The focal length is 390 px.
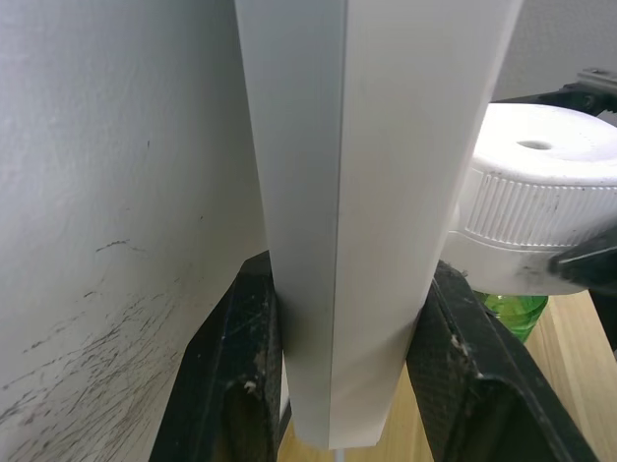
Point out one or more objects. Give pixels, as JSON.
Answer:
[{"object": "green liquid bottle", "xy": [513, 314]}]

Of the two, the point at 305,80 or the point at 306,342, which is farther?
the point at 306,342

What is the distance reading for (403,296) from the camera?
66mm

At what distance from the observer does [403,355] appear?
80 mm

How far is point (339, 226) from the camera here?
57 millimetres

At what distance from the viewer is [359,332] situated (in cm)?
7.1

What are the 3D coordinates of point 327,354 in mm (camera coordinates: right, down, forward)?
(4, 24, 76)

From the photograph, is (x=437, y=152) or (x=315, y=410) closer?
(x=437, y=152)

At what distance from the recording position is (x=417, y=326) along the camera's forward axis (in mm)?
74

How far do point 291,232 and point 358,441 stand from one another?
3.11 inches

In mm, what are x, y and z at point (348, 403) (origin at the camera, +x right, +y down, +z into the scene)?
(9, 41, 91)

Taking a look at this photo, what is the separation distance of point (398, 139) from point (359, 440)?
9.2 cm

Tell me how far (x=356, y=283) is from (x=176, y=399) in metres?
0.03

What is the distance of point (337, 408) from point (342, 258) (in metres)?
0.05

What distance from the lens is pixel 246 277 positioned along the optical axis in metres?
0.07

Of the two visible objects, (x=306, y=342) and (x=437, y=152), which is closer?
(x=437, y=152)

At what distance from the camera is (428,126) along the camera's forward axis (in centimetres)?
5.1

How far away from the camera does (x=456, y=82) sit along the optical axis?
49 mm
